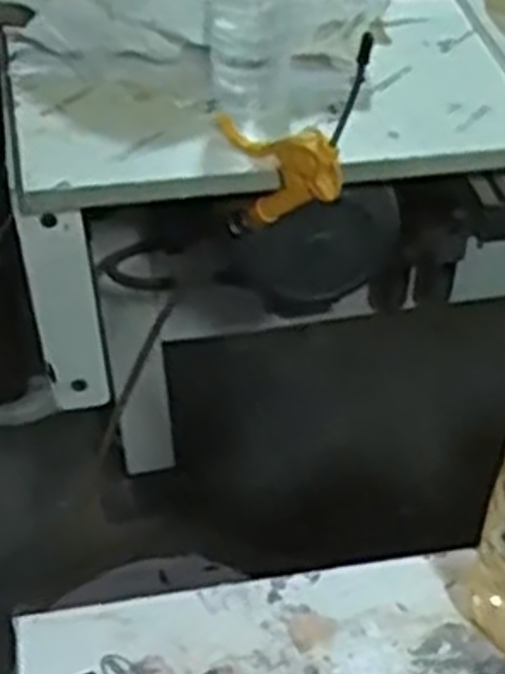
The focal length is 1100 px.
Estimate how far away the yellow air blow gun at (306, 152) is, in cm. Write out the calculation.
Edges: (371, 32), (233, 234)
Real size ≈ 18.8 cm
Apparent size = √((371 - 233)² + (234 - 32)²) = 245 px
Depth = focal length × real size / apparent size = 1100 × 18.8 / 245 = 84.4 cm
